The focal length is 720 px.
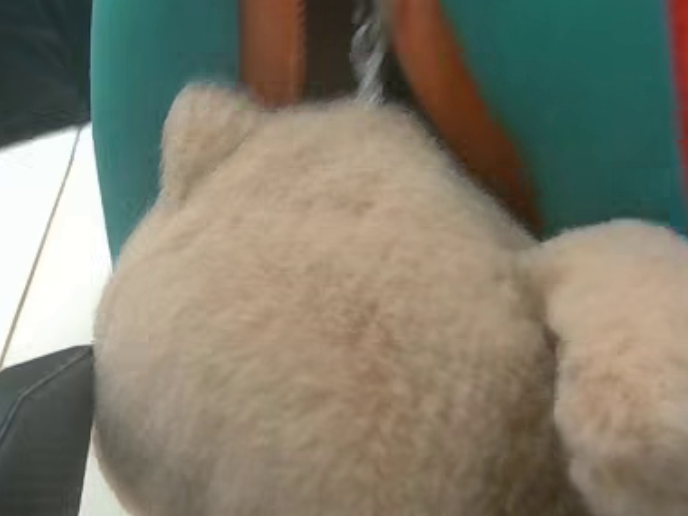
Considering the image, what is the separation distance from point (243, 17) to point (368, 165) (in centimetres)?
3.7

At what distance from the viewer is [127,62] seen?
0.114 m

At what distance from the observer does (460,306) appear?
0.071 meters

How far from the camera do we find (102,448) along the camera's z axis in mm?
91

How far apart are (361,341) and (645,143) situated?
0.134 ft

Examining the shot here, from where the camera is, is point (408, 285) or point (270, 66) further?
point (270, 66)

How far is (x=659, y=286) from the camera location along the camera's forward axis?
6.6cm

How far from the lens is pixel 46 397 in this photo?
78 mm

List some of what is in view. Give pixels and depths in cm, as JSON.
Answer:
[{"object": "plush", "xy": [391, 458], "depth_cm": 6.5}]

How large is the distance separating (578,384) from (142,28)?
0.085m

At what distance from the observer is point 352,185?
0.084 metres

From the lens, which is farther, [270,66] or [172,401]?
[270,66]

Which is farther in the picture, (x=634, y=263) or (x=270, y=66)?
(x=270, y=66)

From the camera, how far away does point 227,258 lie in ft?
0.270

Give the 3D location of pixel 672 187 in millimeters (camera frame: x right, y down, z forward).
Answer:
(37, -8, 86)

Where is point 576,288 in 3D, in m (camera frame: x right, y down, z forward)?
(0.021, 0.003, 0.069)

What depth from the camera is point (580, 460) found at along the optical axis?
5.9 centimetres
